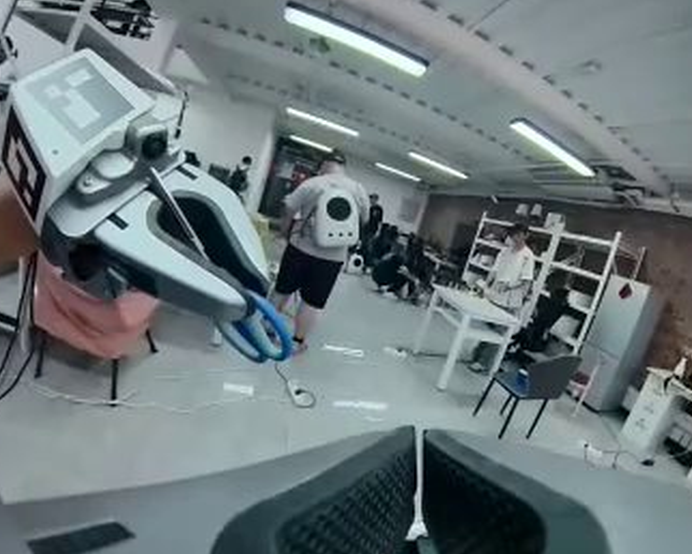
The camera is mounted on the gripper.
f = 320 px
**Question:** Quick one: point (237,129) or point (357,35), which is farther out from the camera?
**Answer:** point (237,129)

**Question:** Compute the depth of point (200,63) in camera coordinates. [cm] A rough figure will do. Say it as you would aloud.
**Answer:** six hundred sixty-four centimetres

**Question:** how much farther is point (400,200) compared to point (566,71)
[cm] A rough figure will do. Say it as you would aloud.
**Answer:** five hundred forty-four centimetres

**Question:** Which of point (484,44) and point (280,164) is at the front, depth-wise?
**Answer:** point (484,44)

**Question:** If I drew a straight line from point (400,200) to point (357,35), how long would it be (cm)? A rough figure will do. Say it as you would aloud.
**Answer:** five hundred forty-three centimetres

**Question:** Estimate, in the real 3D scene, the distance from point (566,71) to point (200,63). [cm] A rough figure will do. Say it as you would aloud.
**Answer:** seven hundred fifty-one centimetres

